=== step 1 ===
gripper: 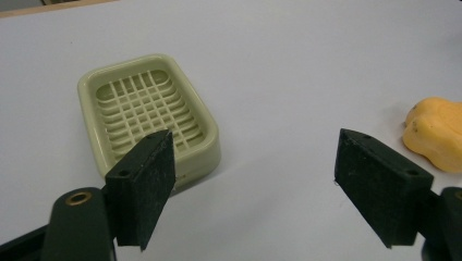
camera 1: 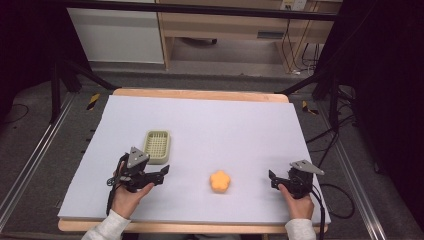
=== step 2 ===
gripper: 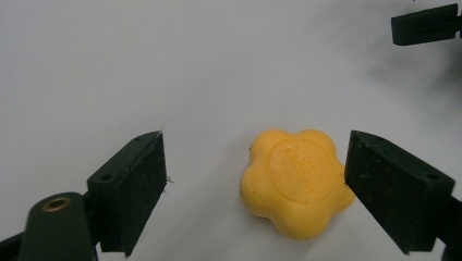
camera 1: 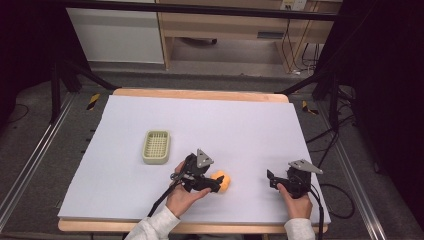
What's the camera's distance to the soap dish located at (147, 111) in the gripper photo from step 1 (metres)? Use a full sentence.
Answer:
The range from the camera to the soap dish located at (147, 111) in the gripper photo from step 1 is 0.206 m.
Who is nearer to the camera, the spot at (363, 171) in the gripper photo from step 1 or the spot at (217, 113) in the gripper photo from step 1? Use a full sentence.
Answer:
Weighing the spot at (363, 171) in the gripper photo from step 1 against the spot at (217, 113) in the gripper photo from step 1 for camera distance, the nearer is the spot at (363, 171) in the gripper photo from step 1.
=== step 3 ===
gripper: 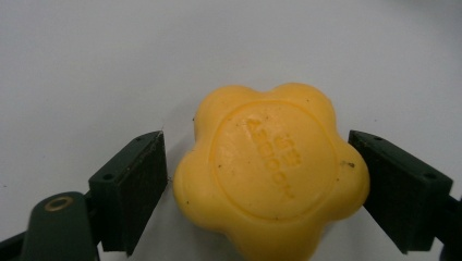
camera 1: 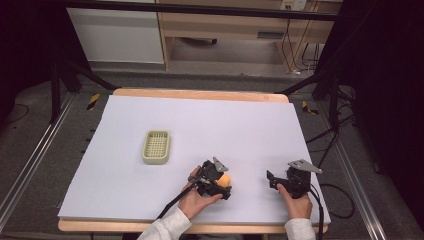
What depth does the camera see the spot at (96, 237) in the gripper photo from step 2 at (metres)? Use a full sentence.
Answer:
The spot at (96, 237) in the gripper photo from step 2 lies at roughly 0.065 m from the camera.
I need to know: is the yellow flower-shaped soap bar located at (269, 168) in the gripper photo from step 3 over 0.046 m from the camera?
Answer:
Yes.
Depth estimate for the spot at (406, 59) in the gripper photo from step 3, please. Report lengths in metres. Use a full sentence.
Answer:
The spot at (406, 59) in the gripper photo from step 3 has a depth from the camera of 0.128 m.
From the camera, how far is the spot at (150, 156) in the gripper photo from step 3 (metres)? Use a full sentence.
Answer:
In camera coordinates, the spot at (150, 156) in the gripper photo from step 3 has a depth of 0.078 m.
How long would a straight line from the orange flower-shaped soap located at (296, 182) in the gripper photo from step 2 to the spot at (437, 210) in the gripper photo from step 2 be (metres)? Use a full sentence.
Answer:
A string stretched from the orange flower-shaped soap located at (296, 182) in the gripper photo from step 2 to the spot at (437, 210) in the gripper photo from step 2 would measure 0.065 m.
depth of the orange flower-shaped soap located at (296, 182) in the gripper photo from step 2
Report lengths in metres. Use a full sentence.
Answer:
The orange flower-shaped soap located at (296, 182) in the gripper photo from step 2 is at a depth of 0.124 m.
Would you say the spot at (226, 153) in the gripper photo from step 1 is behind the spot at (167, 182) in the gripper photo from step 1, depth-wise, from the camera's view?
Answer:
Yes.
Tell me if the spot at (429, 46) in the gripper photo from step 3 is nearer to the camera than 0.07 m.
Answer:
No.
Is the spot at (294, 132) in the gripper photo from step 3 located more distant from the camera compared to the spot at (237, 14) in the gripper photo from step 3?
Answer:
No.
